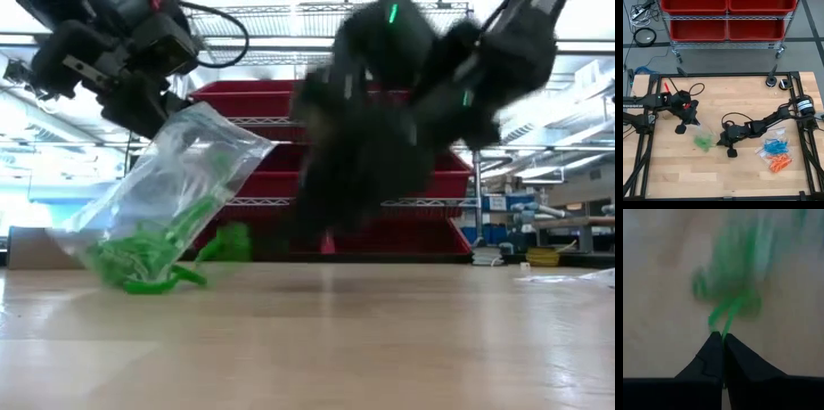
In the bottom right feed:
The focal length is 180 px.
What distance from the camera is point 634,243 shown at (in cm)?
20.2

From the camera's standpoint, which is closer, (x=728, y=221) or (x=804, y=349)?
(x=804, y=349)

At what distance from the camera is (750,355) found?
75mm

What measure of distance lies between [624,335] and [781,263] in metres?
0.16

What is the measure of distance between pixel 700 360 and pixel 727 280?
0.11 meters

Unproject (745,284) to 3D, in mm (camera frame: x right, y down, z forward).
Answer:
(19, -23, 169)

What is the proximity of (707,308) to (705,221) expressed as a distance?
0.430 feet

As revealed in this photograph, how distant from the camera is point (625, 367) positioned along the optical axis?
0.12 meters

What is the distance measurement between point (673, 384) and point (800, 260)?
187 mm

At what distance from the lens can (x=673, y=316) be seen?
14.9 cm

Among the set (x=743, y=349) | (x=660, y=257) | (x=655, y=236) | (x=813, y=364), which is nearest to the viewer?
(x=743, y=349)

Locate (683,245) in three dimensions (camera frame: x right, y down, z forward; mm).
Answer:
(-45, -73, 200)

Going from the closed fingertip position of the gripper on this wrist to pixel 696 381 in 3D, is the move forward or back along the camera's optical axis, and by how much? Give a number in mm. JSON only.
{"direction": "back", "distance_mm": 74}

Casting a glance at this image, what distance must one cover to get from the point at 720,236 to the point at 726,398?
170 millimetres

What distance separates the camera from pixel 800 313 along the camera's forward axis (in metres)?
0.15

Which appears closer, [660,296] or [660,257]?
[660,296]

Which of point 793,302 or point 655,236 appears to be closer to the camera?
point 793,302

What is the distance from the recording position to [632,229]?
21.7 cm

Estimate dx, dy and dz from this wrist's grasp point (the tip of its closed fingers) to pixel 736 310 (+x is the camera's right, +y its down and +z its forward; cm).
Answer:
(1.2, -1.8, 4.4)

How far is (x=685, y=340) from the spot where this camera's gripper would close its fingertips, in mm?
39

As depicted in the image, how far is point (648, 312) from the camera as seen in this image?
15.0 cm

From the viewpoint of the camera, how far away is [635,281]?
6.65 inches

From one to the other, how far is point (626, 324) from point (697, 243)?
0.12 meters

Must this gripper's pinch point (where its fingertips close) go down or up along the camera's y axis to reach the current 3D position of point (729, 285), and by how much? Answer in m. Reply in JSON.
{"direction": "up", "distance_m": 0.041}

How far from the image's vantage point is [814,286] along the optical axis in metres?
0.17

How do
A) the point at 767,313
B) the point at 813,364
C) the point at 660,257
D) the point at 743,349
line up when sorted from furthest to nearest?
the point at 660,257
the point at 767,313
the point at 813,364
the point at 743,349

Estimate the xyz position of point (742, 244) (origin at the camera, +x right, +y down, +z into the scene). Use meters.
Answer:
(0.020, -0.071, 0.201)
